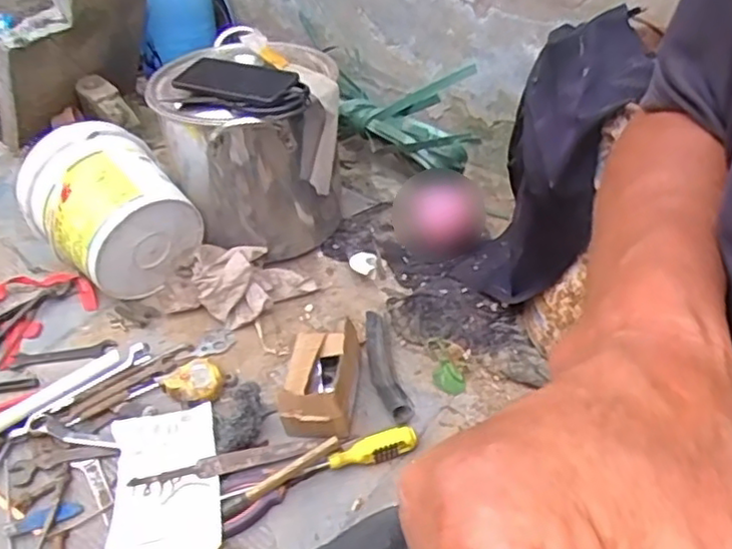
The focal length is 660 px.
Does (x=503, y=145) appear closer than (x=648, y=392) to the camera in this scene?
No

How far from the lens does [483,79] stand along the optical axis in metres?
1.05

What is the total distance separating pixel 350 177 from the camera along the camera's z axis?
119.2 cm

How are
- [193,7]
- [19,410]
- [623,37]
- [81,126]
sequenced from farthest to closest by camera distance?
[193,7] > [81,126] > [19,410] > [623,37]

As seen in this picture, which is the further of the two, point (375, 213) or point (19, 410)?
point (375, 213)

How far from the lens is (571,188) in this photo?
69.1cm

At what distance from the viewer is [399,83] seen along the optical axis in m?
1.20

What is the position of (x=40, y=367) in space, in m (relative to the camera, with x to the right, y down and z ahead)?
(-0.426, 0.121, 0.861)

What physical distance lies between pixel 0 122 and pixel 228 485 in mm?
866

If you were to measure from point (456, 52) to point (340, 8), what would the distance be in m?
0.24

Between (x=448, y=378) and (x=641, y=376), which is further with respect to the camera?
(x=448, y=378)

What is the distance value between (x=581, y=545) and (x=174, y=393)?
2.466 feet

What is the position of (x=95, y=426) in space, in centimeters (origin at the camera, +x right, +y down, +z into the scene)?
(-32.7, 18.4, 79.7)

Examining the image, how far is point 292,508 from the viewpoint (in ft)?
2.42

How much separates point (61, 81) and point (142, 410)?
2.115ft

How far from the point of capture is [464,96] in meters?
1.11

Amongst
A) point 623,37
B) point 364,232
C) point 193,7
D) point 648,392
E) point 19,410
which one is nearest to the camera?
point 648,392

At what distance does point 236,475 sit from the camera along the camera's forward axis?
0.75 metres

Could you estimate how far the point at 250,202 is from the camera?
104.2 cm

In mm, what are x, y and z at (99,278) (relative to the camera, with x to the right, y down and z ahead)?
(-354, 5, 875)

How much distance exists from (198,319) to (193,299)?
1.46 inches

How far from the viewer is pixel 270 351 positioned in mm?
901
